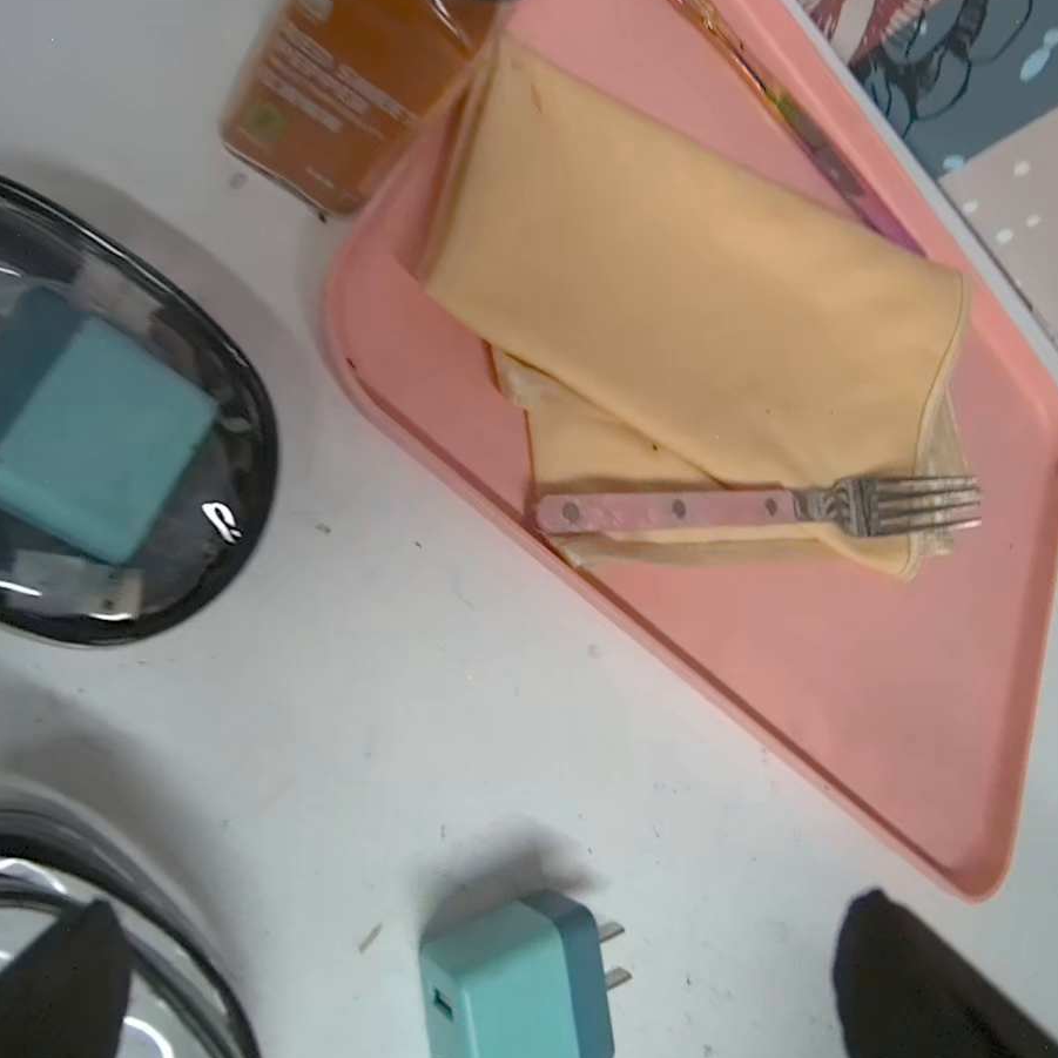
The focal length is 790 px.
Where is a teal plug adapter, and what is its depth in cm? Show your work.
Pixel: (519, 985)
Edge pixels: (430, 1049), (602, 968)
Apparent size = √((602 − 430)² + (1049 − 968)²) = 190 px
True size ≈ 5.0 cm
Distance from the camera = focal length × true size ÷ apparent size = 790 × 5.0 ÷ 190 = 20.8 cm
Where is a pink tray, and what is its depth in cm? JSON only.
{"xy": [878, 676], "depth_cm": 34.1}
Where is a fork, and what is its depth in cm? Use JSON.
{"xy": [871, 505], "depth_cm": 33.9}
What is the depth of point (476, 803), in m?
0.237
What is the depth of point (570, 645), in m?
0.263
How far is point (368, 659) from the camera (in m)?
0.225
